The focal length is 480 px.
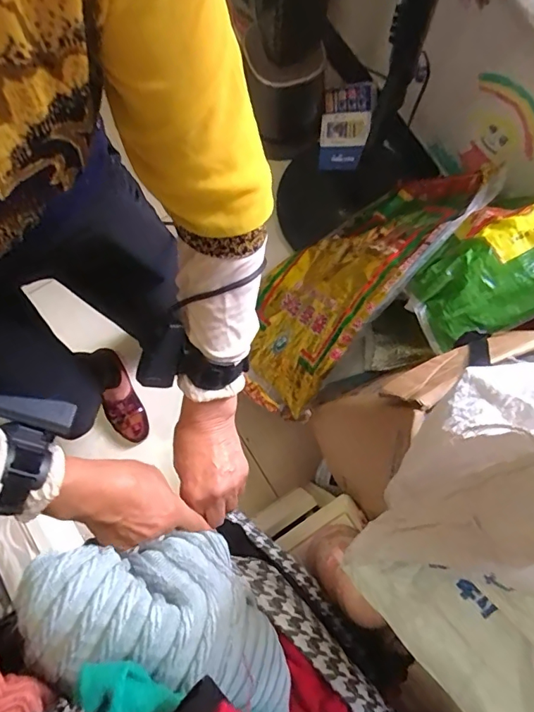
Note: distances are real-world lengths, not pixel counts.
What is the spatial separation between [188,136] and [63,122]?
0.245 feet

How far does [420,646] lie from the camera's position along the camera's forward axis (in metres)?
0.381

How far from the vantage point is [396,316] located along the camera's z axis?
1025 millimetres

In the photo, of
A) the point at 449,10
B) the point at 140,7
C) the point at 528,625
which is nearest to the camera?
the point at 140,7

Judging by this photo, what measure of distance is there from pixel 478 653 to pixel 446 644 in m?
0.023

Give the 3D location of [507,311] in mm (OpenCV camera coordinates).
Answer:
(372, -68, 741)

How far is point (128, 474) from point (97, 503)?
3.6 centimetres

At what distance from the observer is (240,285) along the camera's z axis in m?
0.430

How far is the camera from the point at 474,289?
75.5cm

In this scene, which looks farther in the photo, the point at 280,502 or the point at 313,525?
the point at 280,502

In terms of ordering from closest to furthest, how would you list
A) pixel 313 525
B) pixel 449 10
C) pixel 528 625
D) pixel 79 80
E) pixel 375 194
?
pixel 79 80, pixel 528 625, pixel 313 525, pixel 449 10, pixel 375 194

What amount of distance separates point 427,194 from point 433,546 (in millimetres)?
1024

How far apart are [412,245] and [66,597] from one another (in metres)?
0.855

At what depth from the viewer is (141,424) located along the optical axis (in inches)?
46.26

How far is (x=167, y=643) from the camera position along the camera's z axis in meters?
0.296

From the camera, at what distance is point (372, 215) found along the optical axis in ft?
4.117

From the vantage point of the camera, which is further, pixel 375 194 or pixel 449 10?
pixel 375 194

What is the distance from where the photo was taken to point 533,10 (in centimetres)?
77.5

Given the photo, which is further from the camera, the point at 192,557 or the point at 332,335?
the point at 332,335

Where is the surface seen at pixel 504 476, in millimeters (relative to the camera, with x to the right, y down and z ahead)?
(127, 65, 256)

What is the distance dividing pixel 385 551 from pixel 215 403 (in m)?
0.225

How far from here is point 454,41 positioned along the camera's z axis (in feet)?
3.346

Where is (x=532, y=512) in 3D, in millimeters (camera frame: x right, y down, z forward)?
(126, 74, 227)
